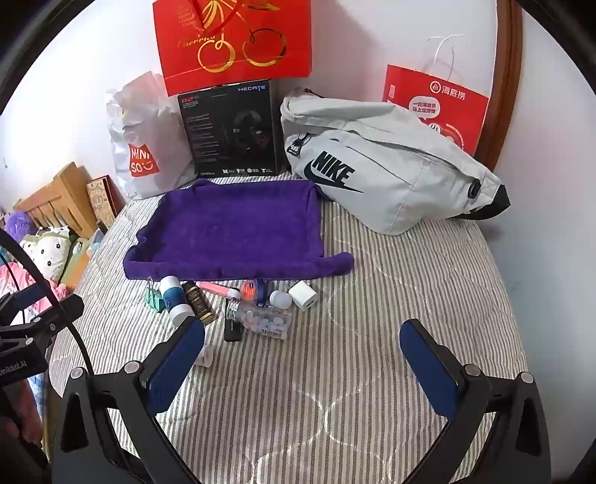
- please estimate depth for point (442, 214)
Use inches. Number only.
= 12.9
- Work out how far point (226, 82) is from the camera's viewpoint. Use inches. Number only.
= 13.4
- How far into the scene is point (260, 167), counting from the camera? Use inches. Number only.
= 19.9
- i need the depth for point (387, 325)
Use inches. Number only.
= 11.2
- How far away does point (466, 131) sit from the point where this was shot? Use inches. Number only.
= 14.4
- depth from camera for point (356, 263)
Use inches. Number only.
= 13.9
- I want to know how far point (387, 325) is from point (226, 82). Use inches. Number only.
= 20.2
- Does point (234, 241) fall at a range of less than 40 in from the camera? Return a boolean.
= true
